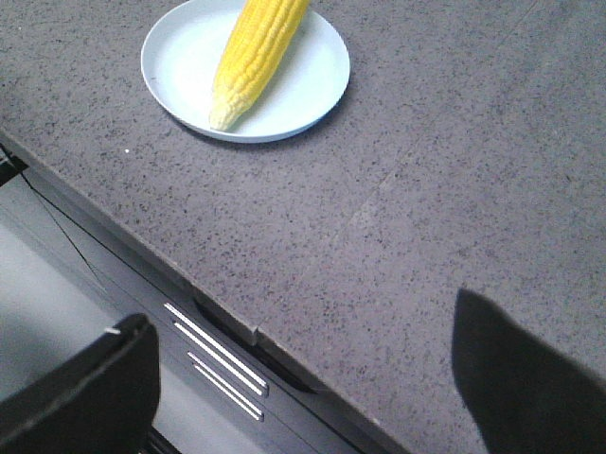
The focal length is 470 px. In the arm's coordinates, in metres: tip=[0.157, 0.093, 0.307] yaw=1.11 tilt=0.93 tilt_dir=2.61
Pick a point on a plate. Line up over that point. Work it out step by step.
Plate: at (184, 46)
Going straight down, the gripper lands at: (282, 445)
Error right in the picture: about -0.097 m
Error up in the picture: about 0.335 m
Picture right, in the arm's axes = (cos(yaw), sin(yaw)) = (cos(1.11), sin(1.11)) = (0.445, 0.896)
Picture up, in the arm's axes = (-sin(yaw), cos(yaw)) = (-0.896, 0.445)
Move = error right * picture right + error up * picture up = -0.097 * (0.445, 0.896) + 0.335 * (-0.896, 0.445) = (-0.343, 0.062) m
New position = tip + move = (0.157, 0.093) + (-0.343, 0.062) = (-0.186, 0.155) m
Length of the move = sqrt((-0.343)^2 + 0.062^2) = 0.349 m
Lined up before the move (within 0.02 m)? 0.349 >= 0.02, so no
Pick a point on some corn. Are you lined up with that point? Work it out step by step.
Corn: at (263, 30)
Going straight down, the gripper lands at: (282, 445)
Error right in the picture: about -0.022 m
Error up in the picture: about 0.304 m
Picture right, in the arm's axes = (cos(yaw), sin(yaw)) = (cos(1.11), sin(1.11)) = (0.445, 0.896)
Picture up, in the arm's axes = (-sin(yaw), cos(yaw)) = (-0.896, 0.445)
Move = error right * picture right + error up * picture up = -0.022 * (0.445, 0.896) + 0.304 * (-0.896, 0.445) = (-0.282, 0.116) m
New position = tip + move = (0.157, 0.093) + (-0.282, 0.116) = (-0.125, 0.209) m
Length of the move = sqrt((-0.282)^2 + 0.116^2) = 0.305 m
Lined up (within 0.02 m)? 0.305 >= 0.02, so no
